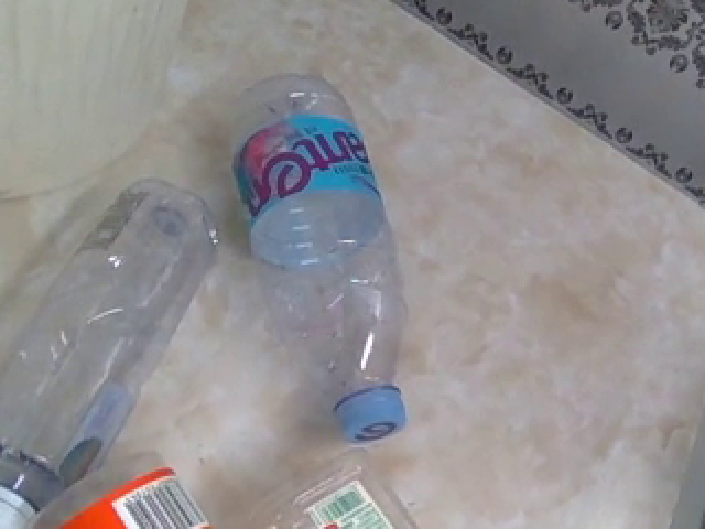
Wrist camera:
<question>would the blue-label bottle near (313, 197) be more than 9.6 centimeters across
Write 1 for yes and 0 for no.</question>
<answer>0</answer>
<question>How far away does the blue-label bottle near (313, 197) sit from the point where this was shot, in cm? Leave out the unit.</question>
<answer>41.8</answer>
